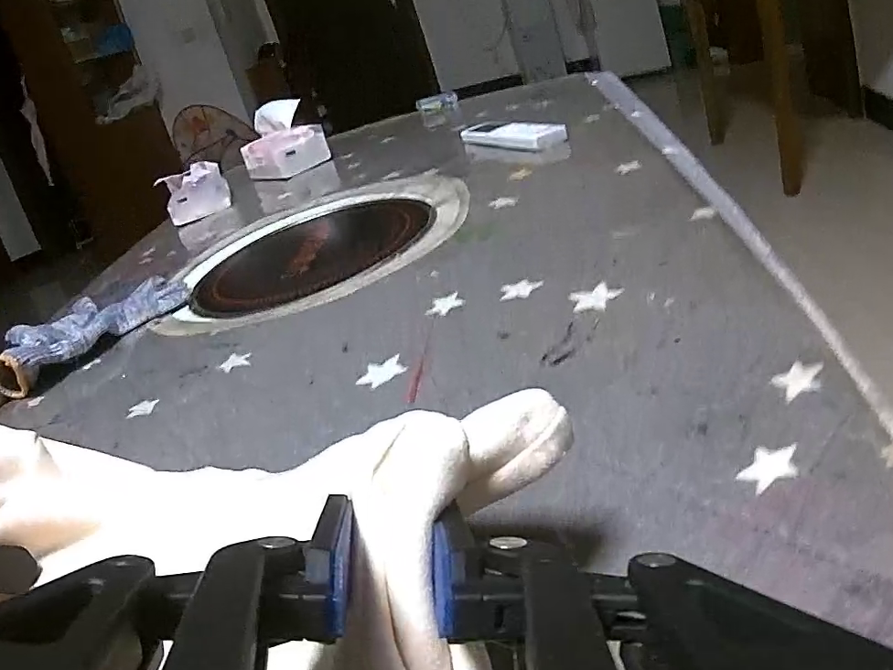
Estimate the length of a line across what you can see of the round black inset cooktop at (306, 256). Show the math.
Actual span ≈ 23.5 cm
Edge pixels: (191, 302), (431, 208)
Apparent span = √((431 - 191)² + (302 - 208)²) = 258 px
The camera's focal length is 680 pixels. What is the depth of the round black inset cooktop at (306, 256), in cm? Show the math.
Depth = focal length · actual span / apparent span = 680 · 23.5 / 258 = 61.9 cm
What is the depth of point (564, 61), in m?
4.390
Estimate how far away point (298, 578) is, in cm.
9.5
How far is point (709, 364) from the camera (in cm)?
28.0
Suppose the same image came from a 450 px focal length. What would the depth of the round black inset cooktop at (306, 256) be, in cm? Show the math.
Depth = focal length · actual span / apparent span = 450 · 23.5 / 258 = 41.0 cm
